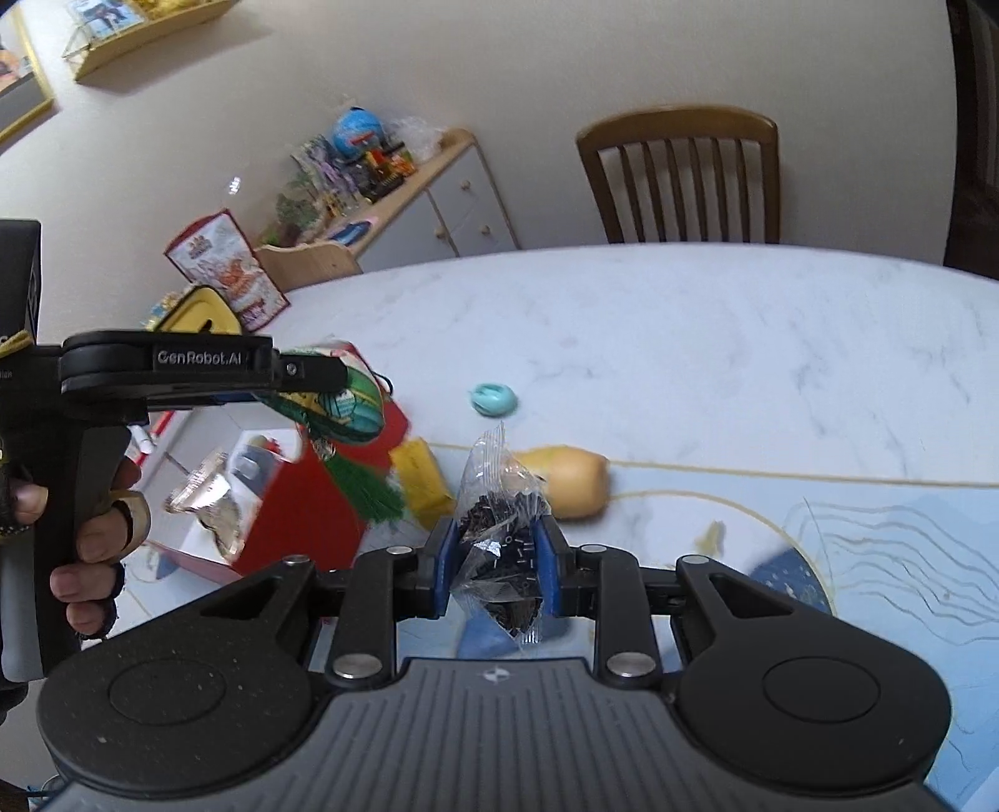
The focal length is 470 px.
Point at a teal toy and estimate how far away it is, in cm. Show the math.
Pixel: (491, 398)
Opposite edges: (471, 400), (517, 400)
Size in the image = 517 - 471 = 46 px
Physical size ≈ 4.1 cm
Distance = focal length · physical size / size in the image = 470 · 4.1 / 46 = 41.9 cm
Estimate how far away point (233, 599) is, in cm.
7.1
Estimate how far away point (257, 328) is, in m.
0.765
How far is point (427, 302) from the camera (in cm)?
59.5
